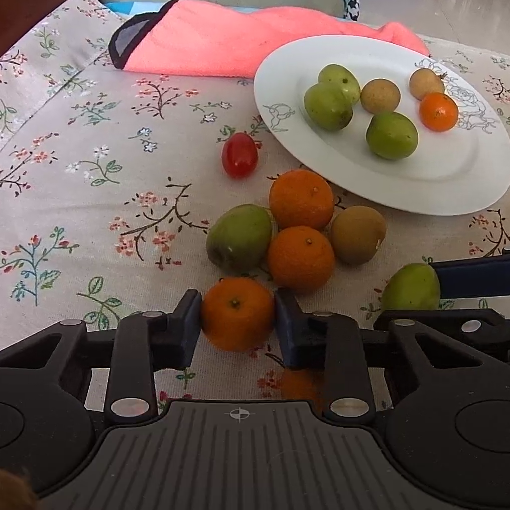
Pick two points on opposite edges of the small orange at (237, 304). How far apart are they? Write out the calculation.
Physical size ≈ 3.0 cm
Edge pixels: (237, 277), (237, 352)
Size in the image = 352 - 277 = 75 px
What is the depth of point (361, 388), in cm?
6.5
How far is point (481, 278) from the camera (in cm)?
14.0
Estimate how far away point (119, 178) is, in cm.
21.4
